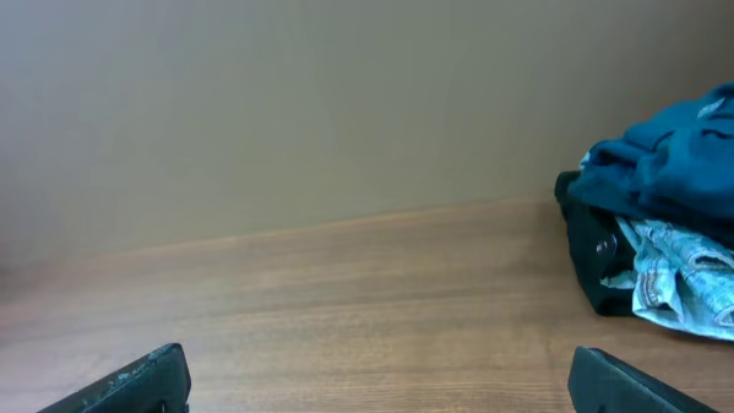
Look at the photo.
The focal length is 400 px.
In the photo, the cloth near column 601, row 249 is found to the right of the gripper.
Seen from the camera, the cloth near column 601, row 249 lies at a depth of 37.4cm.
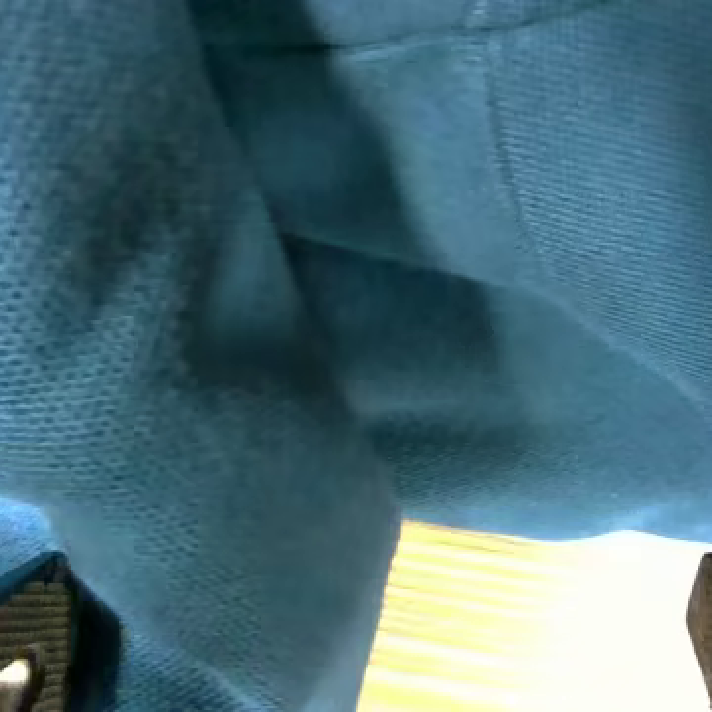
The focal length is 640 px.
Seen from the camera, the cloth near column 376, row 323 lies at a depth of 13.3cm.
